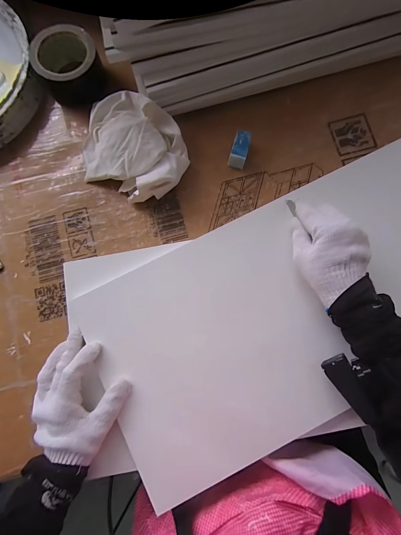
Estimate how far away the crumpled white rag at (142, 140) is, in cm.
38.1
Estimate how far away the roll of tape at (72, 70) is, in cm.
40.3
